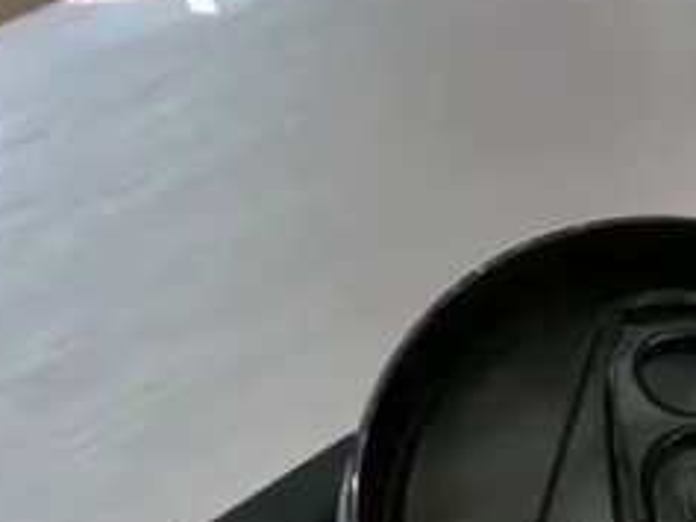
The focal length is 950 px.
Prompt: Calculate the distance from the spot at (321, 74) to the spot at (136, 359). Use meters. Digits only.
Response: 0.121

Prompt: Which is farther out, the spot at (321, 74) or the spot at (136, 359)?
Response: spot at (321, 74)

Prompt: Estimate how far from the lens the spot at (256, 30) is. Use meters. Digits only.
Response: 0.355

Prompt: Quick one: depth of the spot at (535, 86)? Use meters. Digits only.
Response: 0.324

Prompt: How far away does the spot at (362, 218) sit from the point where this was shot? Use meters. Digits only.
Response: 0.297

